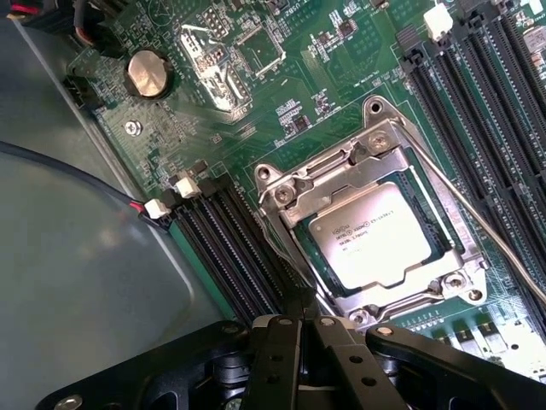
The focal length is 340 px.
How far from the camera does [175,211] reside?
0.521 feet

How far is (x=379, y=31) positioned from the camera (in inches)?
5.17

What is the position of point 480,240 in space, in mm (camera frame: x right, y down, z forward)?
(89, 14, 143)

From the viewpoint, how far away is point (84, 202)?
0.146 metres

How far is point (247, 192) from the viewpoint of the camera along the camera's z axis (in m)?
0.164

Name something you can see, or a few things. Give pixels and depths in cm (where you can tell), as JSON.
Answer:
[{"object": "thin wire lever", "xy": [491, 231]}, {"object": "motherboard", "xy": [324, 76], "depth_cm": 14.1}, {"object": "socket", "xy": [376, 235], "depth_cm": 14.6}]

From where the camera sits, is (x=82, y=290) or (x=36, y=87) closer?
(x=82, y=290)

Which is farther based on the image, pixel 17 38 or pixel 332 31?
pixel 17 38

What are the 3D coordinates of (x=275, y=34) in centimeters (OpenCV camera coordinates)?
(0.1, -7.3, 14.1)

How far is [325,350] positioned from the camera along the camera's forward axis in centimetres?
9.4

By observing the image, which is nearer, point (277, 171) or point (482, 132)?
point (482, 132)

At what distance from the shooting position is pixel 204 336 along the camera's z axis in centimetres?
10.1

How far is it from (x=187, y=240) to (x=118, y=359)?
65mm

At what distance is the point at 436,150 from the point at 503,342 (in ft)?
0.315

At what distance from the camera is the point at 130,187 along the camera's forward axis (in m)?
0.174

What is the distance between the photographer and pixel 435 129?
0.134 metres

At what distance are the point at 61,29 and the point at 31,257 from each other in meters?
0.097

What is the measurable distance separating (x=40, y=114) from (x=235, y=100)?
0.086 m
